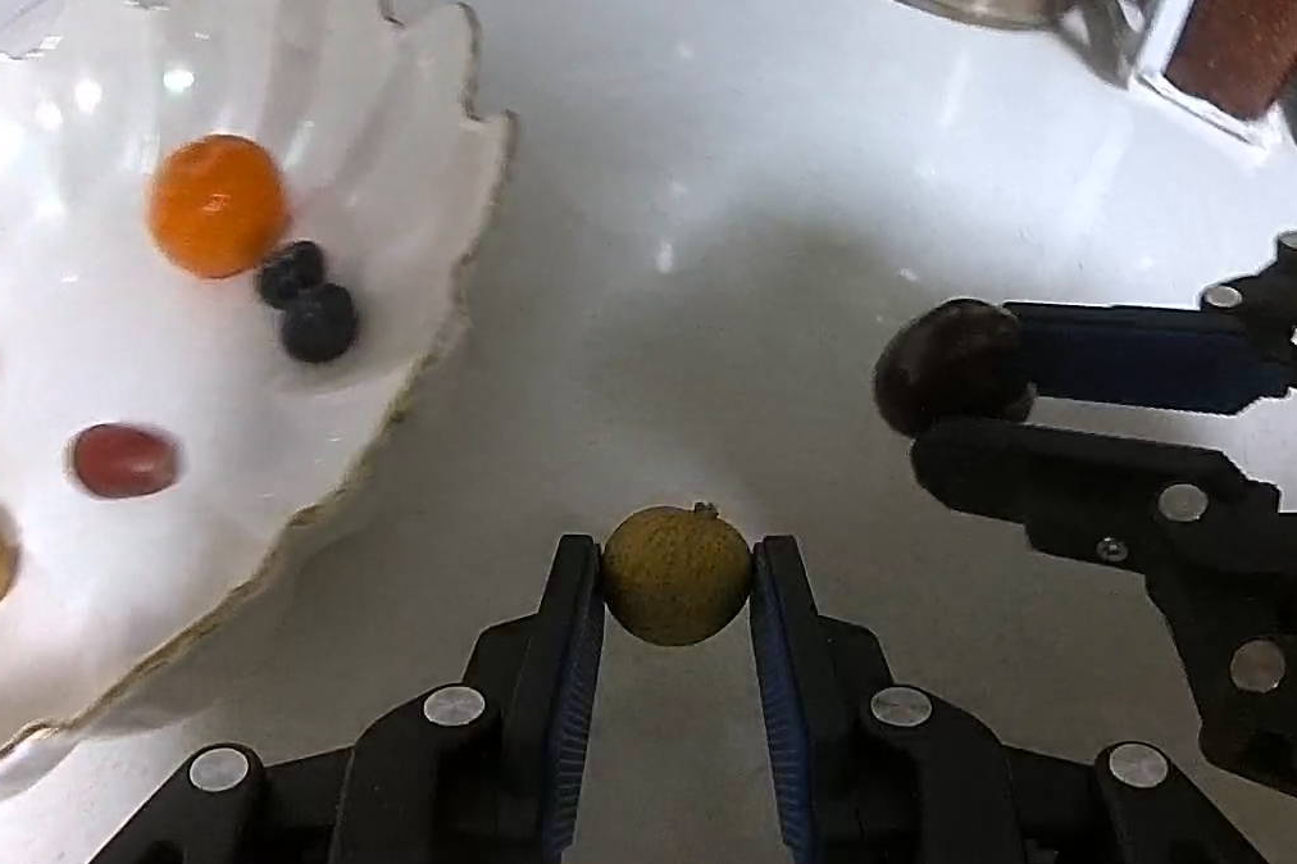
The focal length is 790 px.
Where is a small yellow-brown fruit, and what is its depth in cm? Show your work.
Pixel: (673, 565)
Edge pixels: (673, 507), (681, 645)
Apparent span = √((681 − 673)² + (645 − 507)²) = 138 px
Real span ≈ 2.1 cm
Depth = focal length × real span ÷ apparent span = 790 × 2.1 ÷ 138 = 12.0 cm
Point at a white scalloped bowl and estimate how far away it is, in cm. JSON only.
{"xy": [4, 207], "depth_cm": 21.1}
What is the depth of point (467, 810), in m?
0.068
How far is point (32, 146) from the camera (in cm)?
21.6
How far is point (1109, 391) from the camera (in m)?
0.132
